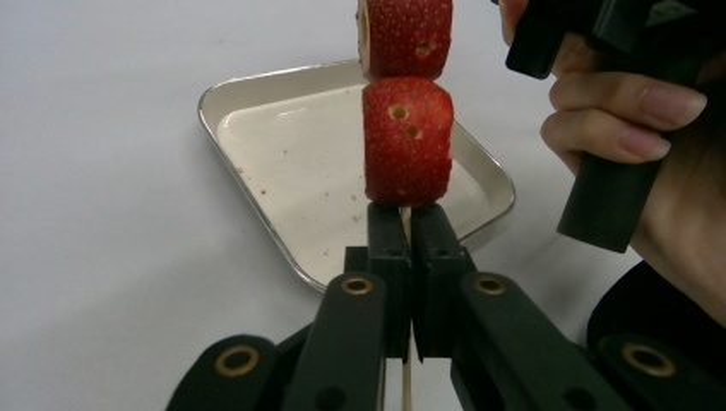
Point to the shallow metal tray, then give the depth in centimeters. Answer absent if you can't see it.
x=273, y=146, 22 cm
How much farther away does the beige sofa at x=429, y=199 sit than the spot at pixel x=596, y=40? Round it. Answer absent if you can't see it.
absent
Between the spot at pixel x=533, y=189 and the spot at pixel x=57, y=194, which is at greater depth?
the spot at pixel x=533, y=189
